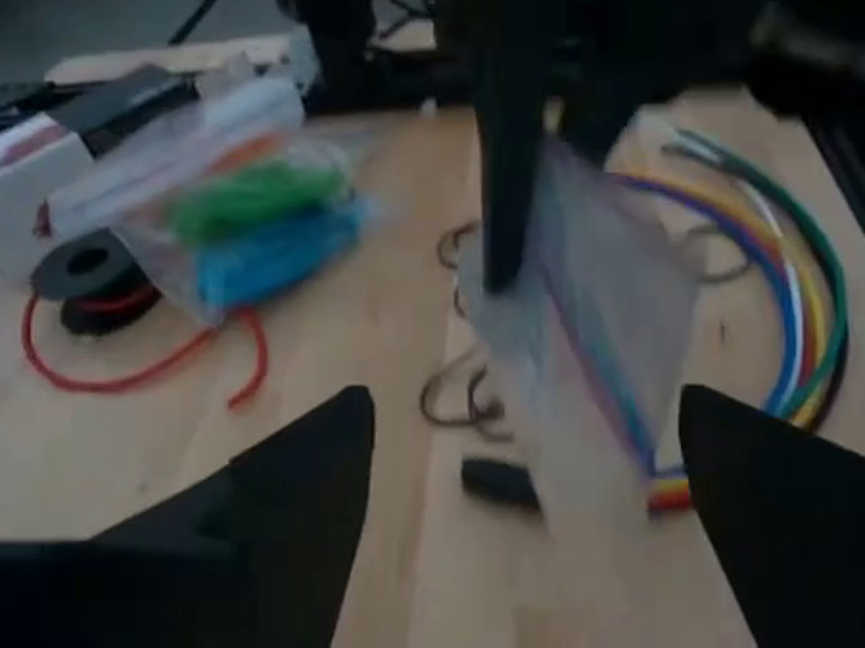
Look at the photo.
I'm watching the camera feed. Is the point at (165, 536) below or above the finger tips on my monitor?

In the photo, the point at (165, 536) is below the finger tips.

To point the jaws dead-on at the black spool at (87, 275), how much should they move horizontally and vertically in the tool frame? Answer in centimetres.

Shift 25.0cm left and 5.4cm down.

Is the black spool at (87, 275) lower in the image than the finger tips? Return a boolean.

False.

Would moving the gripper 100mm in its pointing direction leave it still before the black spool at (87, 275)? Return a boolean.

true

